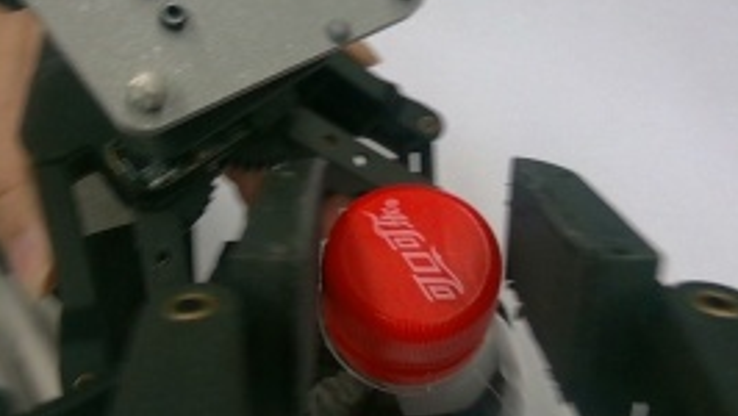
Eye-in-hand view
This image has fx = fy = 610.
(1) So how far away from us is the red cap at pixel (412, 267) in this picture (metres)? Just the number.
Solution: 0.103
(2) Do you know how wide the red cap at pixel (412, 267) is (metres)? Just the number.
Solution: 0.030
